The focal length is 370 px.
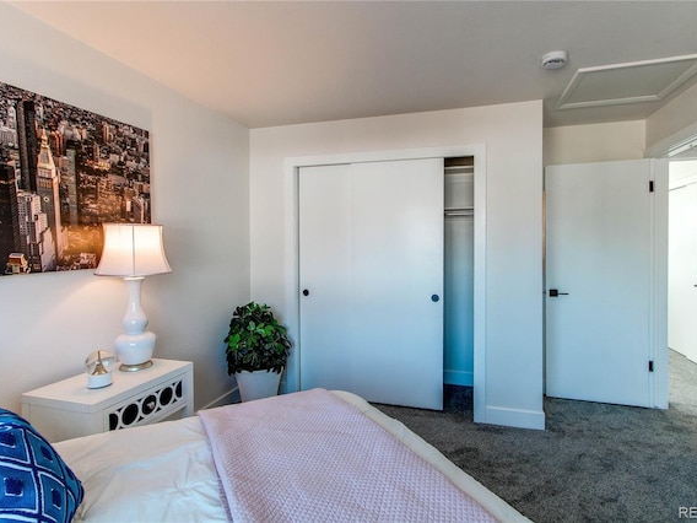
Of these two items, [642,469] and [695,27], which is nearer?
[695,27]

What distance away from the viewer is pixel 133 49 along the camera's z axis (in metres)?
2.00

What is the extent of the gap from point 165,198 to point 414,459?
7.16 ft

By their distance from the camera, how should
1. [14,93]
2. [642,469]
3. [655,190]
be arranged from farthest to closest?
[655,190] → [642,469] → [14,93]

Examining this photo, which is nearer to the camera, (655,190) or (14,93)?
(14,93)

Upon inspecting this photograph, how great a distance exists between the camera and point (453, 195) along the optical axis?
343cm

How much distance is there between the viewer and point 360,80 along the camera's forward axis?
2302 mm

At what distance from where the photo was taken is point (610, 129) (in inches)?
122

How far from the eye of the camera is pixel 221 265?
298cm

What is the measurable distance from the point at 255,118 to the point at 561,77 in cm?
224

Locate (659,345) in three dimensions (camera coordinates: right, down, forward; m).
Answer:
(2.52, 0.68, 2.85)

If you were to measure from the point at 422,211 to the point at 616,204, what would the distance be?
164 centimetres

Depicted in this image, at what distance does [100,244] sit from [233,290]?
1.22 m

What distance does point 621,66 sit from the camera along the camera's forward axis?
205 centimetres

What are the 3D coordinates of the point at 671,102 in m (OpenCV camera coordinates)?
(2.35, -1.15, 2.55)

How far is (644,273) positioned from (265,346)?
3.12m

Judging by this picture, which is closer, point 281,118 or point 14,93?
point 14,93

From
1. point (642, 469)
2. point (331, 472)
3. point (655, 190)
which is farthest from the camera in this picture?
point (655, 190)

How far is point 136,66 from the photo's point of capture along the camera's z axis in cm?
219

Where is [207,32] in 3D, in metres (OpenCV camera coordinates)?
(-0.68, -1.12, 1.82)

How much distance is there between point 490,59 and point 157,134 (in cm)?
207

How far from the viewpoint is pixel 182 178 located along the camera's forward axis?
101 inches

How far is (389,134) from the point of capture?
2948 millimetres
